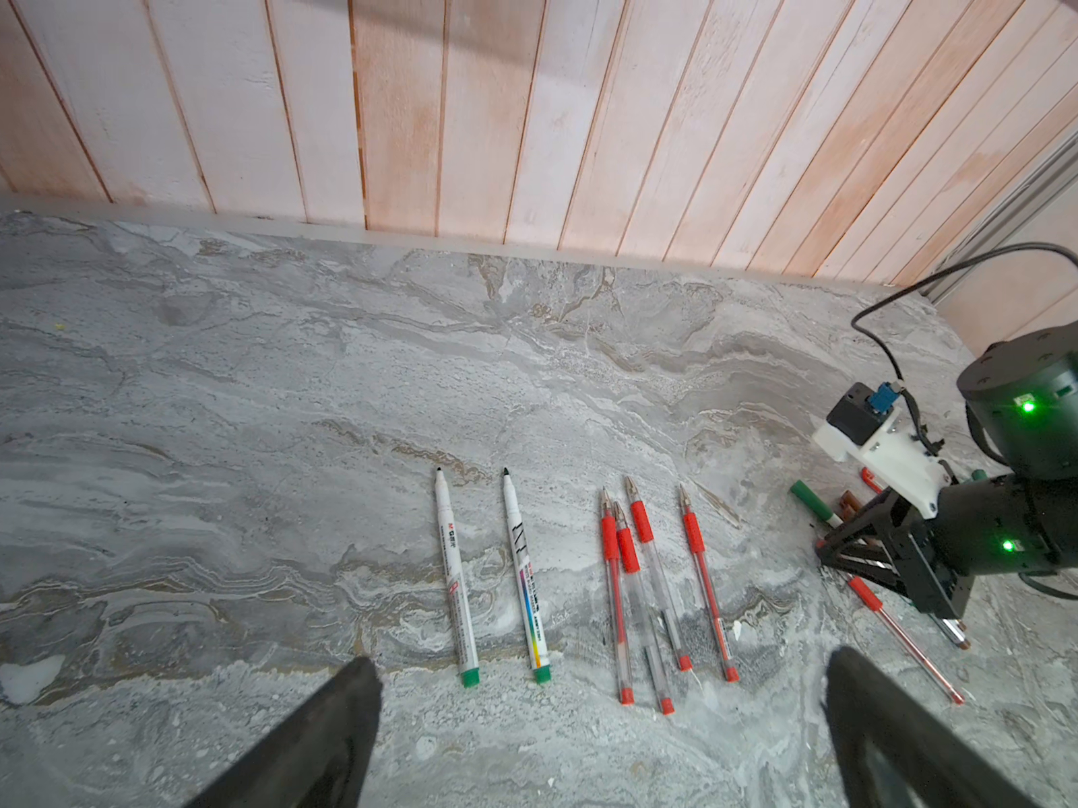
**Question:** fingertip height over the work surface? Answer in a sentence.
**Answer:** I'd estimate 20.6 centimetres.

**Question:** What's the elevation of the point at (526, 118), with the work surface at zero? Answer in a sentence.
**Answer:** It's 10.5 centimetres up.

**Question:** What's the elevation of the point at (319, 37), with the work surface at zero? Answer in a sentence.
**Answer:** It's 12.7 centimetres up.

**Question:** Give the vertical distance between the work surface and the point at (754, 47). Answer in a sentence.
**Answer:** It's 20.5 centimetres up.

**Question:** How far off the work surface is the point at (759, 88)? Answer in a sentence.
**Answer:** Its height is 17.8 centimetres.

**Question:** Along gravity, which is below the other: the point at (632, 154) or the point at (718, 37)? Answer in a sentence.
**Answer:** It's the point at (632, 154).

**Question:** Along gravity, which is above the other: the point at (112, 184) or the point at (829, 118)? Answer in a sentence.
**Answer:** The point at (829, 118) is higher.

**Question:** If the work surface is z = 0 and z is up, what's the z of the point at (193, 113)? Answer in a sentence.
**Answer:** It's 6.0 centimetres up.

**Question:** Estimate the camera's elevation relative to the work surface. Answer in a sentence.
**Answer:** The camera is at 30.7 centimetres.

